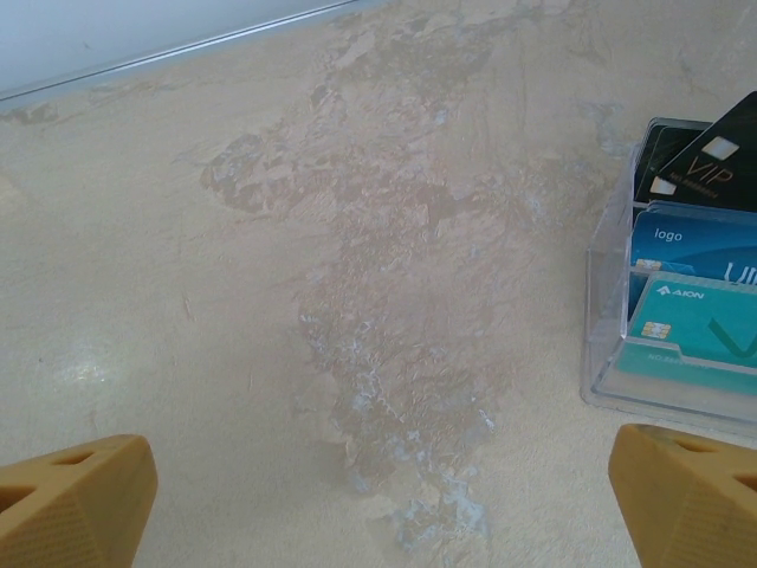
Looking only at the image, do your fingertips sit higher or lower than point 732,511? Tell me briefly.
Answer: The fingertips are higher in the image.
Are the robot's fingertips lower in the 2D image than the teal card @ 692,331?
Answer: Yep.
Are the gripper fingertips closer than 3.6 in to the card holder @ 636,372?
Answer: Nope.
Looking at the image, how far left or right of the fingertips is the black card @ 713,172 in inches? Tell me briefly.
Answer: 5.9 in to the right or so.
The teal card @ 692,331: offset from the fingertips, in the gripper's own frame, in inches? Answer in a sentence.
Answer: It's 5.5 in to the right, 1.5 in down and 4.1 in forward in the gripper's frame.
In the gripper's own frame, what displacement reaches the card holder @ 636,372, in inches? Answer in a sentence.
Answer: Move the gripper 4.9 in to the right, 2.5 in down and 4.3 in forward.
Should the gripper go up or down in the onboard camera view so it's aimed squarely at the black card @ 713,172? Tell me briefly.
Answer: Direction: up.
